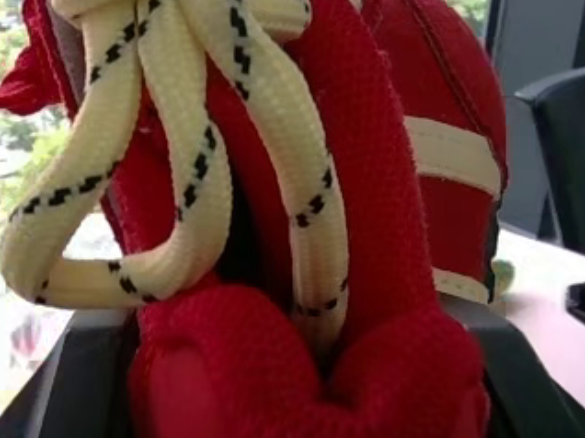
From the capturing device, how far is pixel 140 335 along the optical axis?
0.07 m

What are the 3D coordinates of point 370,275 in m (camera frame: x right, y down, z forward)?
(0.007, 0.005, 0.067)

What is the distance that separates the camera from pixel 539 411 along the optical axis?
6.8 cm

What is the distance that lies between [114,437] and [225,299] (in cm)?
1.6

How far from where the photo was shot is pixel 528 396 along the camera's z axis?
0.07 metres

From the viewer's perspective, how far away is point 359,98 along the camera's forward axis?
0.07m

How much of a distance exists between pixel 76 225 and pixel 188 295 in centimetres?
1.2

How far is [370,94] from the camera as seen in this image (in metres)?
0.07

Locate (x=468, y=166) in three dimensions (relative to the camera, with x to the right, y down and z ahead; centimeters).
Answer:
(2.6, -0.8, 11.3)

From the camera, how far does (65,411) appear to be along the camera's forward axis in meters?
0.06

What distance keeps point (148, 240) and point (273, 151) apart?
0.053ft

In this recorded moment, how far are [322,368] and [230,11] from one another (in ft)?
0.11

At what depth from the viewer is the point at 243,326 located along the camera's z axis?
0.198ft

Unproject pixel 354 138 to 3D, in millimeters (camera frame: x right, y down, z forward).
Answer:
(5, -7, 68)

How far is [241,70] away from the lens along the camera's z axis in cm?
6.5

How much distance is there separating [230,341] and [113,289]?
0.59 inches

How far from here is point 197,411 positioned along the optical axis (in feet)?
0.19

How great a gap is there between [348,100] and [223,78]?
1.2 cm
